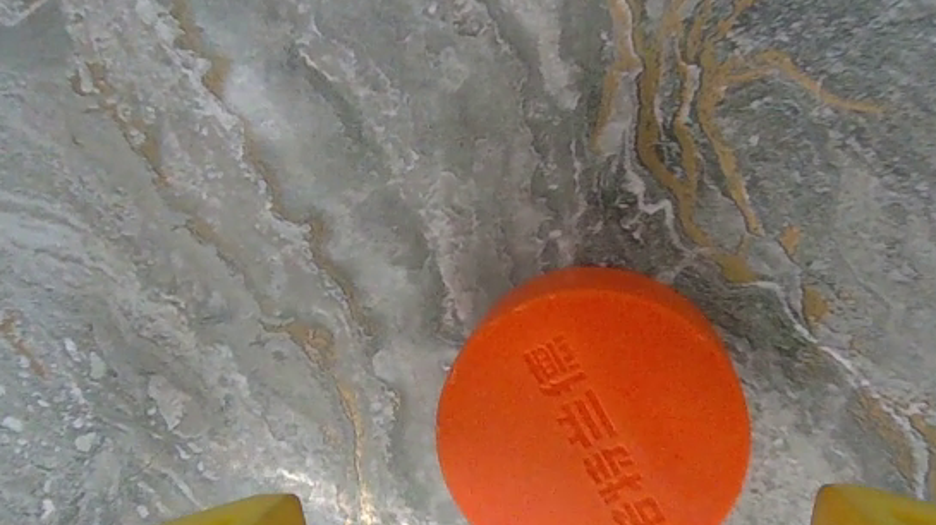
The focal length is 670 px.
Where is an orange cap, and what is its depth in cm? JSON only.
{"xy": [593, 414], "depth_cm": 10.7}
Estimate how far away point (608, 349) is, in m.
0.105
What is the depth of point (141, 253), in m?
0.127
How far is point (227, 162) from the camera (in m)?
0.122
